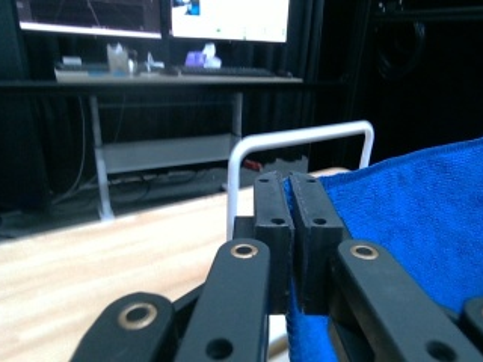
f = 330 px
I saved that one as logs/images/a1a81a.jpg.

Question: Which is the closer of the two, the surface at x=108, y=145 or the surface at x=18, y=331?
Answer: the surface at x=18, y=331

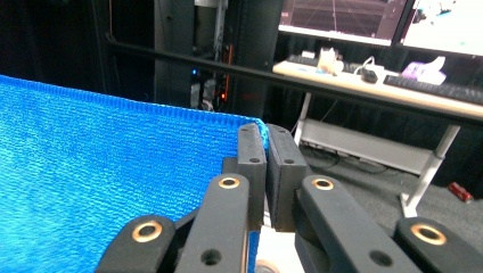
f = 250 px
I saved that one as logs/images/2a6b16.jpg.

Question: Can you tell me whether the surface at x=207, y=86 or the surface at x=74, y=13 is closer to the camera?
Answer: The surface at x=74, y=13, I think.

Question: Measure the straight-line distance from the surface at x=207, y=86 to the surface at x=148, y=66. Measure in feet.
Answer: 2 feet

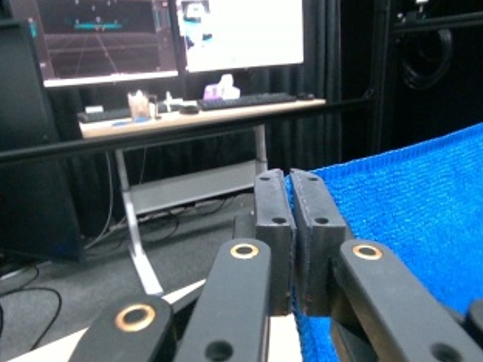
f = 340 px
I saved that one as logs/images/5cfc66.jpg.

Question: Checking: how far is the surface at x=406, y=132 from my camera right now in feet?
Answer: I'd estimate 5 feet.

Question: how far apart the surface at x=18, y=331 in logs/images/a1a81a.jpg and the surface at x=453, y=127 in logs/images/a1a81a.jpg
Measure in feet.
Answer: Around 5 feet.

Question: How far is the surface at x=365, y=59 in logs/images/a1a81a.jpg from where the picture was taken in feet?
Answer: It's 5 feet away.

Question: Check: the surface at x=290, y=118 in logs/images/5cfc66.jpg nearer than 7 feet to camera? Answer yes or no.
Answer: yes

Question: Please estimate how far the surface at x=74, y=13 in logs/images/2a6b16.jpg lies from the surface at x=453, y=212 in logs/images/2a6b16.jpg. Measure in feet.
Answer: roughly 8 feet

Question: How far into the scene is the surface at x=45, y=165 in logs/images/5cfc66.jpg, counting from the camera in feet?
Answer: Estimated at 5 feet.

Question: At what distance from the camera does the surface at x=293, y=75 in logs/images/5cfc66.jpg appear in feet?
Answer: Depth: 8 feet.

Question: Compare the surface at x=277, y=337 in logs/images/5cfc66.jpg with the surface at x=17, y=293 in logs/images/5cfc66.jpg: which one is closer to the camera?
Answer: The surface at x=277, y=337 in logs/images/5cfc66.jpg is in front.

